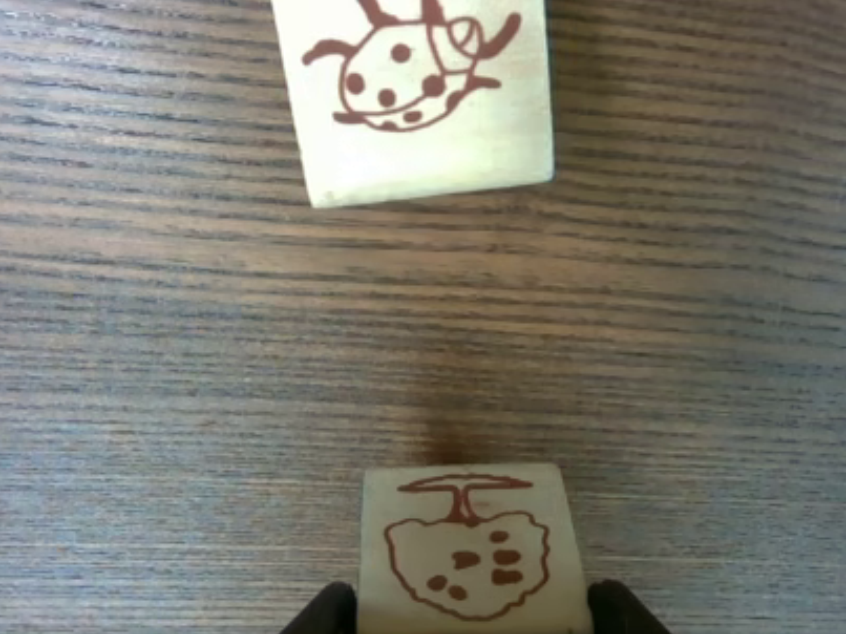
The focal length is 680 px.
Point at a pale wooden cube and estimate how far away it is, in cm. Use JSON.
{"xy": [418, 72], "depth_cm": 7.8}
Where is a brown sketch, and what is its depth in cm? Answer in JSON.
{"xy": [469, 557], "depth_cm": 9.4}
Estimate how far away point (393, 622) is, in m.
0.09
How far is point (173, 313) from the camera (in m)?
0.12
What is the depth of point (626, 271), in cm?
12.0
